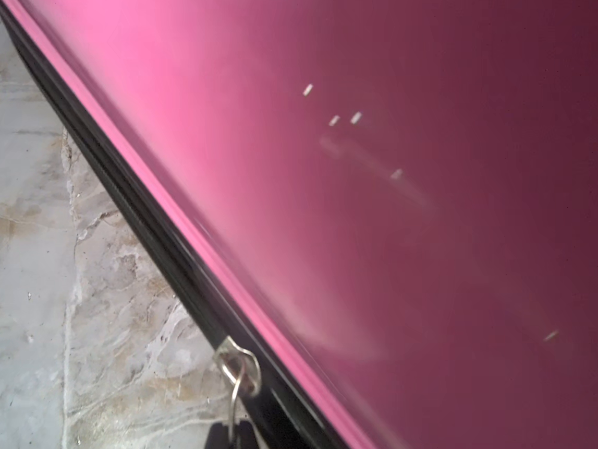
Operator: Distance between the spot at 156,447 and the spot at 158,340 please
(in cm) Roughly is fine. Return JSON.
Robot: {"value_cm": 6}
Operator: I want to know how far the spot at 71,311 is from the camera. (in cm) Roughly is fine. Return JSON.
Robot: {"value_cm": 22}
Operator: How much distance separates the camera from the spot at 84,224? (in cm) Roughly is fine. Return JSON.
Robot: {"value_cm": 25}
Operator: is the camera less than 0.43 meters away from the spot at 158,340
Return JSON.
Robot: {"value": true}
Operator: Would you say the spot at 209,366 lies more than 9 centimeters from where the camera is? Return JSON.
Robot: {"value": true}
